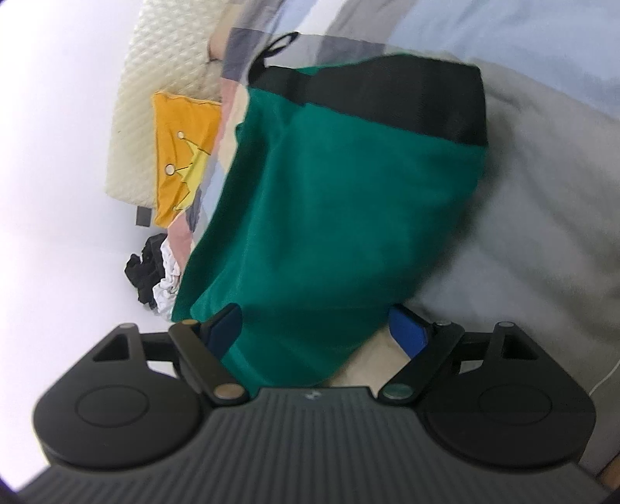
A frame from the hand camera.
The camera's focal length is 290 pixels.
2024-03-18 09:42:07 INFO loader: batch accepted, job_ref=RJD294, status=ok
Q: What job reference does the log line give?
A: The job reference in the log line is RJD294.
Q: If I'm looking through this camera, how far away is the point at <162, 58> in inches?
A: Approx. 32.9 inches.
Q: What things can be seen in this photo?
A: There is a green garment with a black band, a yellow-orange cloth, a grey and blue cloth, some black and white items, and a black two-jawed gripper.
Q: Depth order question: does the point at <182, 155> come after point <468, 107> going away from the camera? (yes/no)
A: Yes.
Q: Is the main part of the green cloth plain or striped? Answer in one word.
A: Plain
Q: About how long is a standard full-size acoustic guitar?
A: A standard full-size acoustic guitar is about one metre long.
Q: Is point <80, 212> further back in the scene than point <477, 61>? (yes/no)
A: Yes.
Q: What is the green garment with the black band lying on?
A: A grey and blue cloth
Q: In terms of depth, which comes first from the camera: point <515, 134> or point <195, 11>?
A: Point <515, 134>.
